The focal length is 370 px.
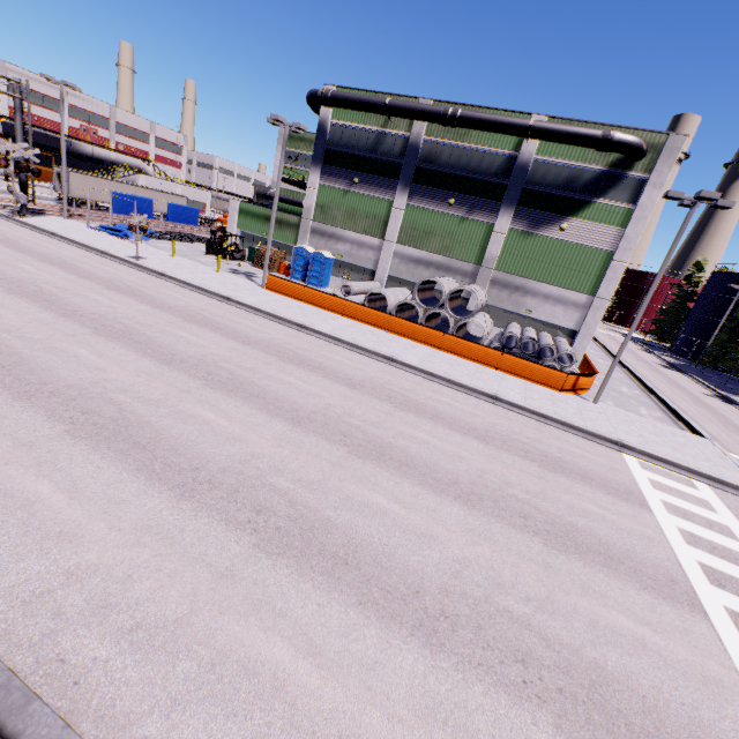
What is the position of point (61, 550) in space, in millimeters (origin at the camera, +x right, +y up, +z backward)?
(-4561, -2678, -5477)

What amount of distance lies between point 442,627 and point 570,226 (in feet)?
88.1

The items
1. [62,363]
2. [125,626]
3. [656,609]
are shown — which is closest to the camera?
[125,626]

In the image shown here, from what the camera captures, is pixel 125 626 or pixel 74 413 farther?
pixel 74 413

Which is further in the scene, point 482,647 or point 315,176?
point 315,176

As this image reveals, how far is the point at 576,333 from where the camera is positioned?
87.0 ft

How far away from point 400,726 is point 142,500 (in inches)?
211

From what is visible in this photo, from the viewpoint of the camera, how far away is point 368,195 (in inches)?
1177

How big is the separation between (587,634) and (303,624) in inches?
193

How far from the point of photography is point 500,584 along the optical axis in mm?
6906

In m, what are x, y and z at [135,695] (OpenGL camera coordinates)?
(-2.64, -3.68, -4.16)

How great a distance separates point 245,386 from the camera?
38.6ft

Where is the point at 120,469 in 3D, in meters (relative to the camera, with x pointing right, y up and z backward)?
(-4.87, -1.95, -7.23)

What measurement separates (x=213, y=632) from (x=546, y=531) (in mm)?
7320

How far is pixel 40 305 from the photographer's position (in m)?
13.7

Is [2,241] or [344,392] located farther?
[2,241]

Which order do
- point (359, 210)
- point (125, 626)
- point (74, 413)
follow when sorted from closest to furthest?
point (125, 626)
point (74, 413)
point (359, 210)

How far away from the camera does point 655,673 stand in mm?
6004

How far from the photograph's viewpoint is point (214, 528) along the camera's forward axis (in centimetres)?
650

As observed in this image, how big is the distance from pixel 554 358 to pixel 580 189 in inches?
456

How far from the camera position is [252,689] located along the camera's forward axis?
4.48 meters

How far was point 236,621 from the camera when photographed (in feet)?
16.9

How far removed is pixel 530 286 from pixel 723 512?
18408mm
